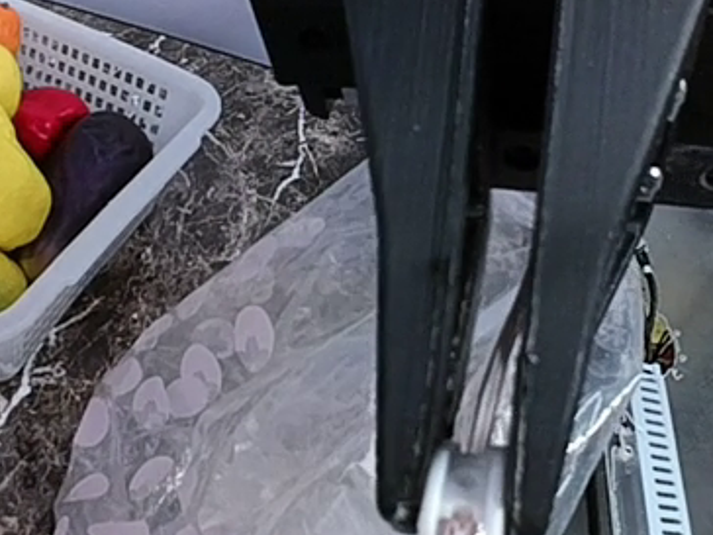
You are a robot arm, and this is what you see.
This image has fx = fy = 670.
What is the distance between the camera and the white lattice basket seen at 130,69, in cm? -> 45.6 cm
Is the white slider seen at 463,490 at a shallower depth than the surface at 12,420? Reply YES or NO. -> YES
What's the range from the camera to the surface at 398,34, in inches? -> 3.2 in
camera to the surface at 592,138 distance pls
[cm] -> 7.2 cm
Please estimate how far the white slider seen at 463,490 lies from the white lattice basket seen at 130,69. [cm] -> 45.2 cm
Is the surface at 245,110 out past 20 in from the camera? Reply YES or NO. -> YES
